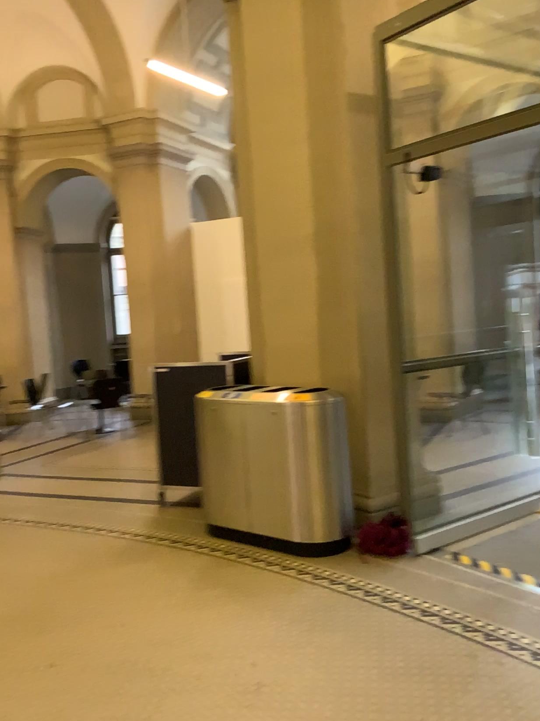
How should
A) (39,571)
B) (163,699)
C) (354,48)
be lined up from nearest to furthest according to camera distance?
1. (163,699)
2. (39,571)
3. (354,48)

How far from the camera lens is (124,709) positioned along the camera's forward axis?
2842mm

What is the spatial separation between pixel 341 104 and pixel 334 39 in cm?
47

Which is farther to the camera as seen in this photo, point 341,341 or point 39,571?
point 341,341

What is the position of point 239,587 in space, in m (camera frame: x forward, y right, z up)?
(3.97, -0.17, -1.27)

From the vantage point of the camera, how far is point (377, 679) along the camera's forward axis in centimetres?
293

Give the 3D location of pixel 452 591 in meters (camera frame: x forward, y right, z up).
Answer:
(3.74, 0.96, -1.21)

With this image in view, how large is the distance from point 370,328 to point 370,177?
3.35 ft

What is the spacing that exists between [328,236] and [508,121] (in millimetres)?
1528

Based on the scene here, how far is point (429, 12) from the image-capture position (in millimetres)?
4015

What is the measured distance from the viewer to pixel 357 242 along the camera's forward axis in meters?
4.83

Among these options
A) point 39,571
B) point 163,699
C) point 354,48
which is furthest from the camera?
point 354,48

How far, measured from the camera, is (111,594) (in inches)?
157

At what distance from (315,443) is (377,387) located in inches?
25.5

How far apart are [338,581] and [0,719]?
187 cm

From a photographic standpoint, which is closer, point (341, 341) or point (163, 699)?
point (163, 699)

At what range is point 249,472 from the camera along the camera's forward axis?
464cm

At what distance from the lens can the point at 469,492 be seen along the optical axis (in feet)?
16.3

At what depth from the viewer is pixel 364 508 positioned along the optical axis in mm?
4848

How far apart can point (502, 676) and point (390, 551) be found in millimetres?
1346

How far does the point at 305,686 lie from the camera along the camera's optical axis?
2.91 m

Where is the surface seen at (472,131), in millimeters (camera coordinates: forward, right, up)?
(3892, 1133, 1280)
